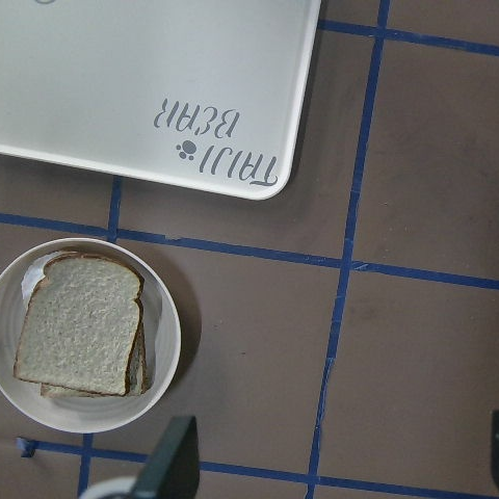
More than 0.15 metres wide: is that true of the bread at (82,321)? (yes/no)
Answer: no
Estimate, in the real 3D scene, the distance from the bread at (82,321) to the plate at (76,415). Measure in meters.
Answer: approximately 0.109 metres
